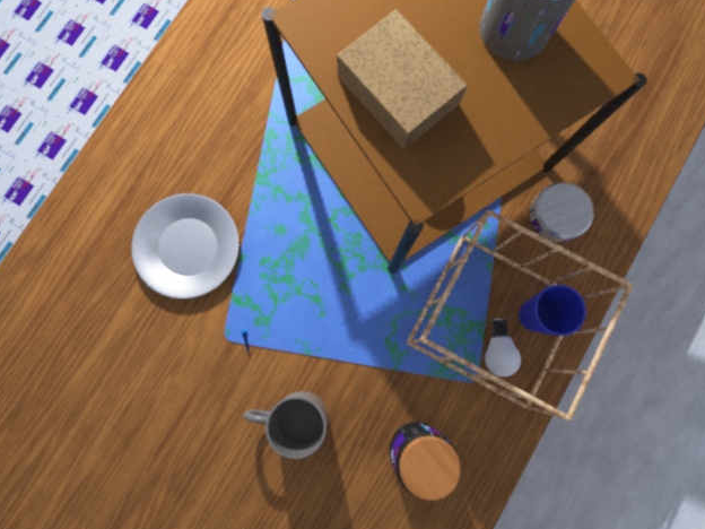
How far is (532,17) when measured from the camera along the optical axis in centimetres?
50.5

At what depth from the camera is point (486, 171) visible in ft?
1.848

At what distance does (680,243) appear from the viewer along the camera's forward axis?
1.229 metres

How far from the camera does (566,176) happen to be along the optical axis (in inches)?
33.51

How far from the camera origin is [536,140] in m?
0.569

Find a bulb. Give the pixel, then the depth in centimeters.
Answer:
[502,350], 76.1 centimeters

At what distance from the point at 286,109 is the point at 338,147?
97 millimetres

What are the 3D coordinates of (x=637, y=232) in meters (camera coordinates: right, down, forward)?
(0.430, -0.049, 0.838)

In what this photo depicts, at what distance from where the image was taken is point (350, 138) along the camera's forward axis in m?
0.846

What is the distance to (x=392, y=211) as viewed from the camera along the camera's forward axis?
82.8 cm

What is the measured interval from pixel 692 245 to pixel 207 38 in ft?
3.418

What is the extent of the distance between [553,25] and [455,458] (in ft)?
1.561

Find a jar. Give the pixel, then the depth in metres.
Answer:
[425,461], 0.652 metres

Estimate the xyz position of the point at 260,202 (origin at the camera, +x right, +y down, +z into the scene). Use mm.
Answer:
(-139, -93, 837)

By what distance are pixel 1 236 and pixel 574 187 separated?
1440mm

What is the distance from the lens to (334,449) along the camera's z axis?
2.566 feet

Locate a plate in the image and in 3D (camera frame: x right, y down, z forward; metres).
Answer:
(184,245), at (-0.249, -0.028, 0.821)

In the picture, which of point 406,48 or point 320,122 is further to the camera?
point 320,122

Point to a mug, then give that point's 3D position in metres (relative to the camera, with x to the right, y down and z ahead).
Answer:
(294, 424), at (-0.082, 0.226, 0.783)

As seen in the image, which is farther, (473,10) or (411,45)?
(473,10)
